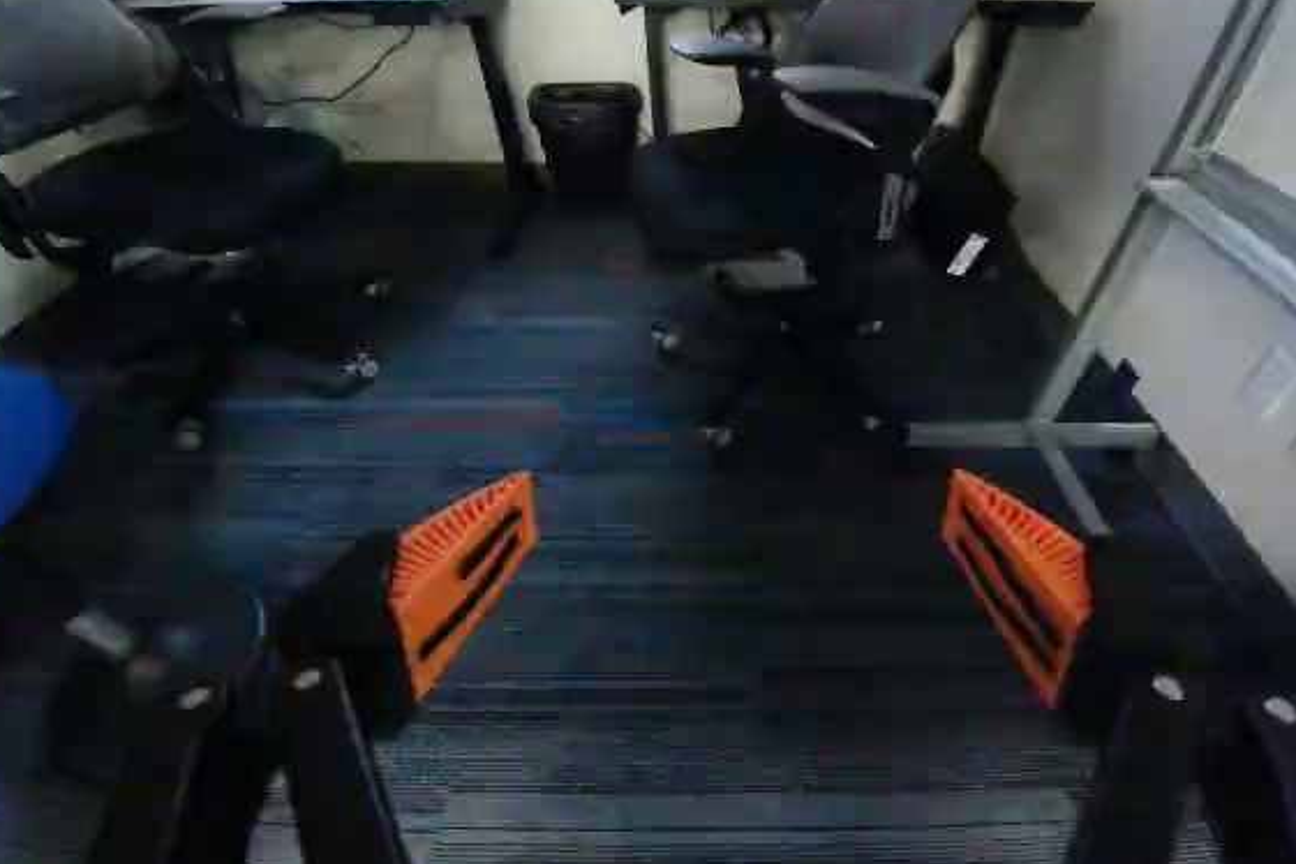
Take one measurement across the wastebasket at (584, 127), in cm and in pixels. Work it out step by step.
Physical size ≈ 41.7 cm
Opposite edges: (584, 84), (584, 206)
Size in the image = 206 − 84 = 122 px
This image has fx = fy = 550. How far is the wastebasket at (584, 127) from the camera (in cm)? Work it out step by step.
Distance from the camera = focal length × physical size / size in the image = 550 × 41.7 / 122 = 188.0 cm
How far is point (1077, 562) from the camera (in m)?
0.133
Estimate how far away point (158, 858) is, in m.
0.074
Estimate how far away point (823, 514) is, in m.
1.124
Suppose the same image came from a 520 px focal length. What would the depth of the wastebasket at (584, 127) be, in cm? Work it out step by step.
Distance from the camera = focal length × physical size / size in the image = 520 × 41.7 / 122 = 177.7 cm
